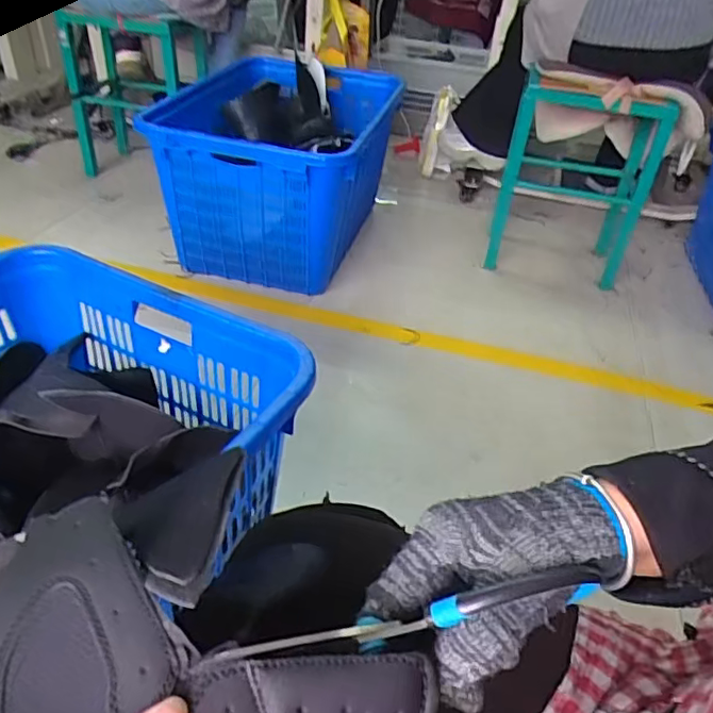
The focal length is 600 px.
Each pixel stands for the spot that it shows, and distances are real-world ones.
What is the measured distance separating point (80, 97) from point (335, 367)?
1289 mm

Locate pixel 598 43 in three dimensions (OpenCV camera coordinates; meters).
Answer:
(0.573, -0.742, 1.425)

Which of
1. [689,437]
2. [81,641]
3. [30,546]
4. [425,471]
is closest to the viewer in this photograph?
[81,641]

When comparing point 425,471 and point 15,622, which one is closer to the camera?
point 15,622

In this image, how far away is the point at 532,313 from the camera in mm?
1588

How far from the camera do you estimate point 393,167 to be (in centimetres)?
267.4

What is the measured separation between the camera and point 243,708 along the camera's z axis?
23.2 cm

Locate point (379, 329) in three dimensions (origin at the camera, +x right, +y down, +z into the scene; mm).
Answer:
(55, -65, 1436)

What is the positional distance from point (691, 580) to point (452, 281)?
4.716ft

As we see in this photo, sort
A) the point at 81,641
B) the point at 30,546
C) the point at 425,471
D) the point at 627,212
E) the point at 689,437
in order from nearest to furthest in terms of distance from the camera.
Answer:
the point at 81,641
the point at 30,546
the point at 425,471
the point at 689,437
the point at 627,212

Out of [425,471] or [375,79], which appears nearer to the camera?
[425,471]

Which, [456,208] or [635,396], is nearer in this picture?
[635,396]

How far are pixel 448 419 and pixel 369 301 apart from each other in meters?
0.443

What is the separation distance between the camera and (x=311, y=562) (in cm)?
31.5

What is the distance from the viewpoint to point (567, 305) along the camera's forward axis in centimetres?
164.0

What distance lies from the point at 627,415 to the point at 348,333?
64.4 centimetres

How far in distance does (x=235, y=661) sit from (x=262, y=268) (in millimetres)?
1334

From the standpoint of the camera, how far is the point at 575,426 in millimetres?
1284

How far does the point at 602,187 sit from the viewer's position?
6.150 feet

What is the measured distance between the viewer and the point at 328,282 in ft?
5.137

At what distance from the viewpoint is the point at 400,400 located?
123.7cm

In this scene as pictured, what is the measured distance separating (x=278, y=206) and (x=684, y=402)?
39.79 inches

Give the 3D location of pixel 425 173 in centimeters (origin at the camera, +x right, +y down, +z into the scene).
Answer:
(27.9, -74.1, 244.4)
